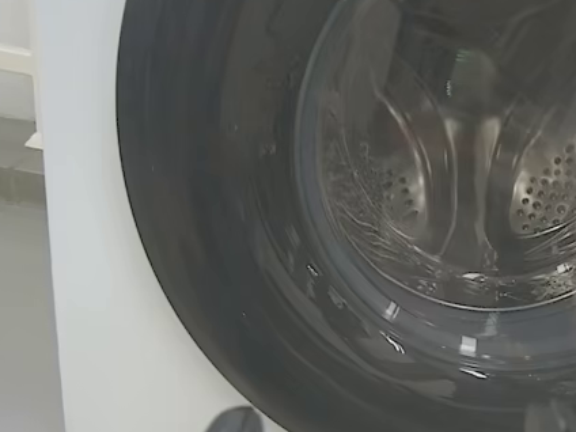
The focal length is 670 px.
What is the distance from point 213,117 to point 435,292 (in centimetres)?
19.7

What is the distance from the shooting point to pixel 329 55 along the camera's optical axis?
39.7 cm

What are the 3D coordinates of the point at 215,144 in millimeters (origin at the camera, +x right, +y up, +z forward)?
(-39, 37, 396)

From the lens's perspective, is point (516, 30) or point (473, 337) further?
point (473, 337)

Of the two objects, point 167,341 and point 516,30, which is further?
point 167,341

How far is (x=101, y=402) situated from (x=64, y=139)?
0.194 m

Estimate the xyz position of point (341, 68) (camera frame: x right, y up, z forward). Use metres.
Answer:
(0.032, 0.084, 0.407)

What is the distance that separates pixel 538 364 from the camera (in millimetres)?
451

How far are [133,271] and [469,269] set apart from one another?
0.227 metres

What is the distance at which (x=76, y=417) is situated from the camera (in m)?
0.509

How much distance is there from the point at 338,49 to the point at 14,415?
1.929ft

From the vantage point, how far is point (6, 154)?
1218 mm

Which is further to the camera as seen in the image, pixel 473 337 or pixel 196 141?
pixel 473 337

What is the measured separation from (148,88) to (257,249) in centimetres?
10.8

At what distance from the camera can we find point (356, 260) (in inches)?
17.98

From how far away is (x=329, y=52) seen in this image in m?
0.396

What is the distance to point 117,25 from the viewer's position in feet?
1.251

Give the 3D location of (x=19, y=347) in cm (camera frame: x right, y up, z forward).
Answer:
(-32.7, -16.6, 88.9)

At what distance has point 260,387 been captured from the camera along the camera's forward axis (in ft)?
1.464

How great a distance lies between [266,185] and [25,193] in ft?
2.916

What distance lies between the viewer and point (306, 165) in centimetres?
42.3
